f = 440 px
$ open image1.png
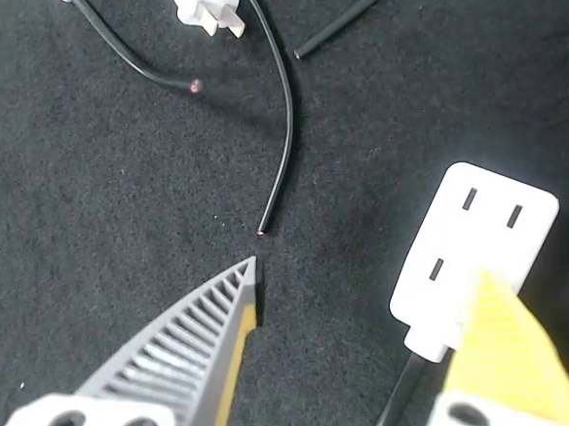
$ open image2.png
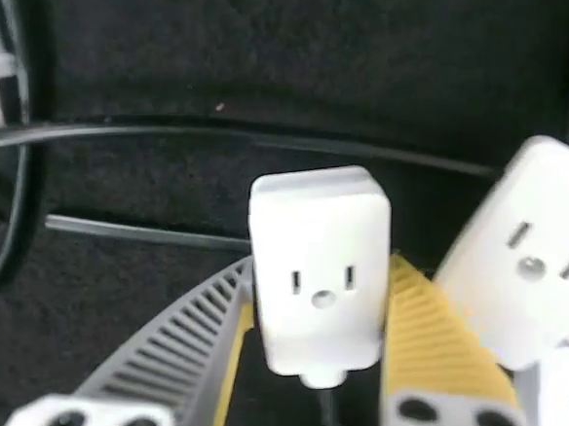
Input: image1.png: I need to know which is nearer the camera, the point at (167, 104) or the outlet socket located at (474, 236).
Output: The outlet socket located at (474, 236), it seems.
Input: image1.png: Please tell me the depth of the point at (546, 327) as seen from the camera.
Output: I'd say 0.13 m.
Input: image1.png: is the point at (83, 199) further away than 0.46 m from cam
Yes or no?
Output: no
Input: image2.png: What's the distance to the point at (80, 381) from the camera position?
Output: Close to 0.14 m.
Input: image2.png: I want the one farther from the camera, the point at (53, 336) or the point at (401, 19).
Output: The point at (53, 336) is deeper.
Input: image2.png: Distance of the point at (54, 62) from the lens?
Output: About 0.09 m.
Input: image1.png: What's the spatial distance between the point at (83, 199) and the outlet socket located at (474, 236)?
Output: Estimated: 0.16 m.
